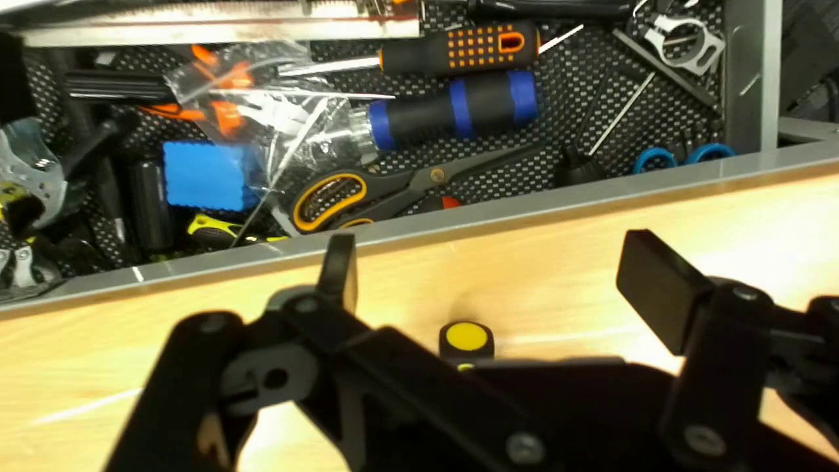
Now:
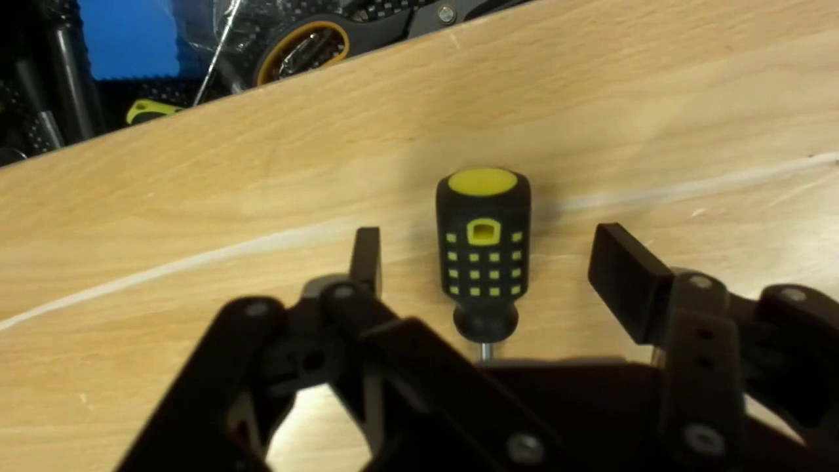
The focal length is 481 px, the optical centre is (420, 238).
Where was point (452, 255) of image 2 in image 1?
hidden
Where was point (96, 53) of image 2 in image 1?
[173, 186]
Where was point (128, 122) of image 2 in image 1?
[189, 234]
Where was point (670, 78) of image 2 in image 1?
[584, 278]
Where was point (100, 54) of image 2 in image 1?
[177, 189]
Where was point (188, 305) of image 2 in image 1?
hidden
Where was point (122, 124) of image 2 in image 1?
[184, 235]
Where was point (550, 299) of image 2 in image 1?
hidden
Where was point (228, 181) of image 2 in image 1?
hidden
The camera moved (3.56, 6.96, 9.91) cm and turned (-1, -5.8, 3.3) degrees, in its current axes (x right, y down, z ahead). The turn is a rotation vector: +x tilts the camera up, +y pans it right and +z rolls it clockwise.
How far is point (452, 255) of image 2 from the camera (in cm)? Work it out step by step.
In image 1: hidden, so can't triangulate
Estimated depth ≈ 17.0 cm
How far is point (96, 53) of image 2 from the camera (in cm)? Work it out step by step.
In image 1: (173, 186)
Lens distortion: small
With the camera's turn undone = (173, 186) rotated by (1, 5.8, -3.3) degrees = (229, 192)
Parallax in y = 192 - 53 = 139 px
Pixels from centre = 192 - 238 = -46 px
Depth = (focal length * move down - pixels from centre * move ahead) / parallax = (481 * 6.96 - (-46) * 9.91) / 139 = (3347.76 - (-455.86)) / 139 = 3803.62 / 139 = 27.4 cm
